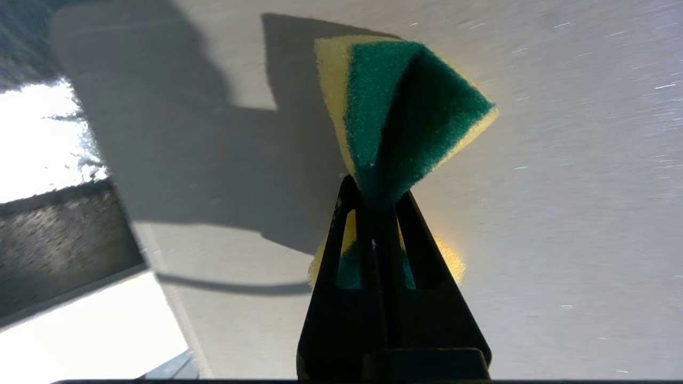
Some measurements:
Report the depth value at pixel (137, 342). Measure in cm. 29.9 cm.
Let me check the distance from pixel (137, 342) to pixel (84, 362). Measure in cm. 3.8 cm.
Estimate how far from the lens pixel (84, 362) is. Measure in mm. 274 mm.
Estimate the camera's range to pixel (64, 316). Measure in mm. 256 mm.
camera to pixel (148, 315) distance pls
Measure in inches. 11.8 in.
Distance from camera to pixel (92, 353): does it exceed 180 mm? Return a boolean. True
